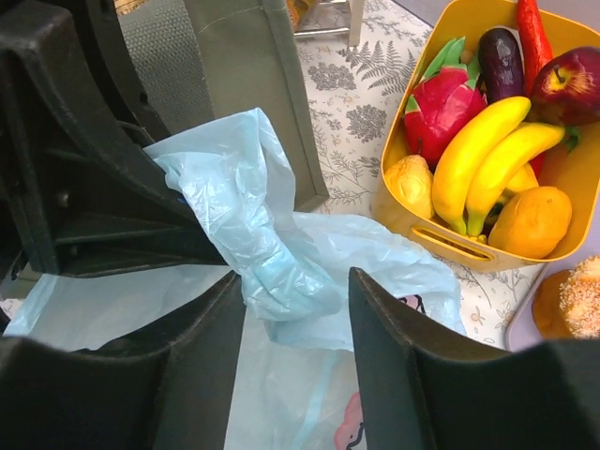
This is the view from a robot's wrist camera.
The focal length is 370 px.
Can you tell if pixel column 532, row 293 is more than 30 cm away from the camera?
Answer:
Yes
What's the depth to pixel column 142, row 262? Round it. Reply in plain English.
Answer:
16 cm or so.
Which is nearer to the camera, would you say: pixel column 517, row 337 or pixel column 182, row 246? Reply in plain English.
Answer:
The nearer one is pixel column 182, row 246.
